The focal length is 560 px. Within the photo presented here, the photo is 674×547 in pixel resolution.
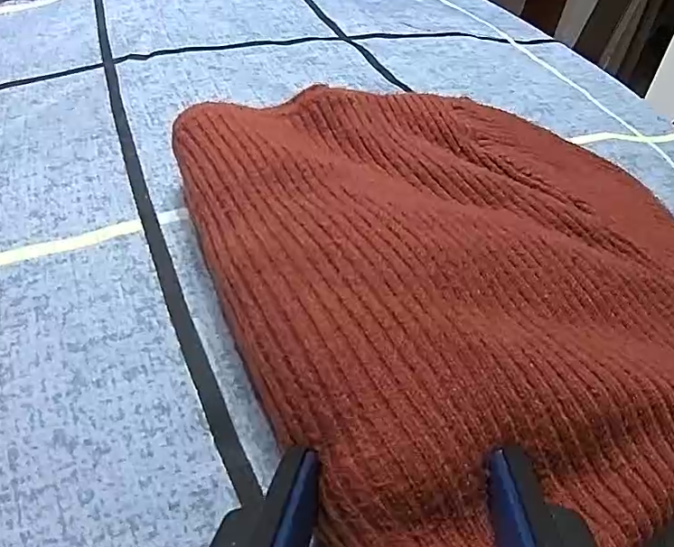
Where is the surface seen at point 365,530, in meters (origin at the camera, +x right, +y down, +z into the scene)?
(0.005, 0.055, 0.111)

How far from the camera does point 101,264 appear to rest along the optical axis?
185mm

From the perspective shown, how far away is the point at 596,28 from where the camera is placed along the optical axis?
1.778 ft

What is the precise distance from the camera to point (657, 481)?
118 mm

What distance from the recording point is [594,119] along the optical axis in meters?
0.336

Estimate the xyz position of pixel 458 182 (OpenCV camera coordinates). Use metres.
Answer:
(0.044, -0.033, 0.197)

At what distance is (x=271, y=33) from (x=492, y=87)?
0.501 ft

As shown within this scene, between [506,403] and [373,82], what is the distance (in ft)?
0.804

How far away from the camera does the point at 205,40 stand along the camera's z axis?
33.3 cm

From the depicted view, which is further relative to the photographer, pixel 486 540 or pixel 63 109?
pixel 63 109

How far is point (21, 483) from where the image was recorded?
0.404 ft

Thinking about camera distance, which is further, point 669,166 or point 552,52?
point 552,52

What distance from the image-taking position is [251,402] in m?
0.154

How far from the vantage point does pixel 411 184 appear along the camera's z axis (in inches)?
7.70

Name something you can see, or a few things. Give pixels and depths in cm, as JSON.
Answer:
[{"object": "knit garment", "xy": [453, 310], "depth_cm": 14.5}]

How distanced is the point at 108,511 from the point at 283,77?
25.5cm

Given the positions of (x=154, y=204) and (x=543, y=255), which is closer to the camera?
(x=543, y=255)

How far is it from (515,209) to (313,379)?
10.5 cm
